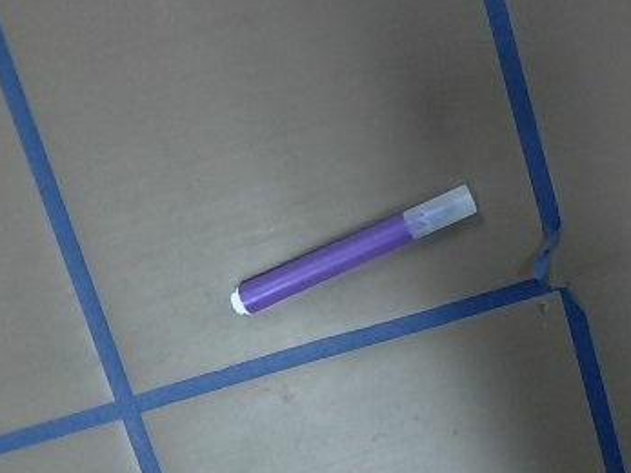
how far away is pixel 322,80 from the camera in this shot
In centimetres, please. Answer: About 42.3 centimetres.
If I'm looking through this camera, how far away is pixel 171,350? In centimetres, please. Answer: Roughly 44.9 centimetres from the viewpoint.
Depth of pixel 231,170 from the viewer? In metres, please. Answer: Pixel 231,170 sits about 0.433 metres away.
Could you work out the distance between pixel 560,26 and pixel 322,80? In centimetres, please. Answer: Looks like 12.1 centimetres.
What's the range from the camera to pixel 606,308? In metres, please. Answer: Its depth is about 0.426 metres.
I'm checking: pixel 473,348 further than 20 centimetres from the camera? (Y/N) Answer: Y.
